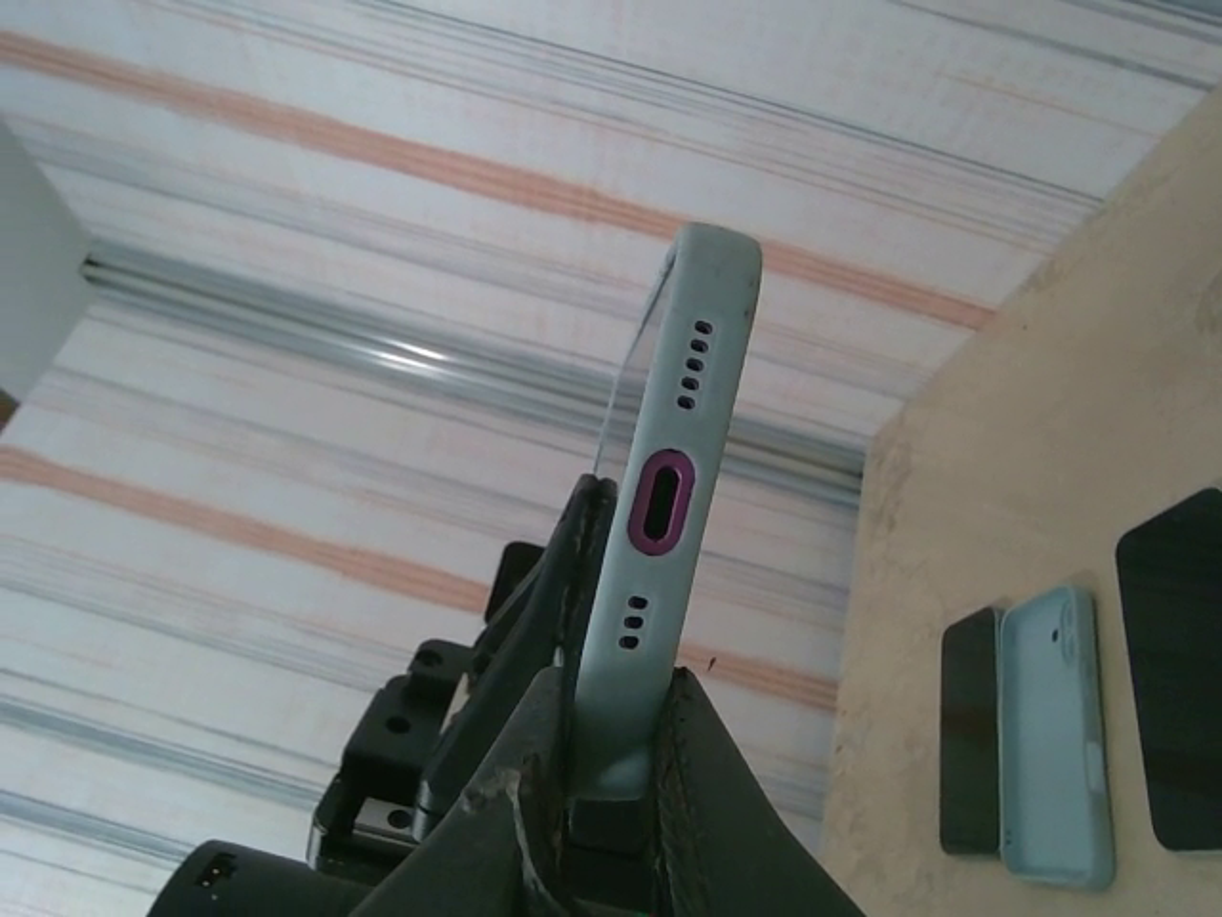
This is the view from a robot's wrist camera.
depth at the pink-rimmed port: 0.088 metres
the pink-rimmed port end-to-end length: 0.013 metres
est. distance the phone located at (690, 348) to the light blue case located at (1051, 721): 0.419 metres
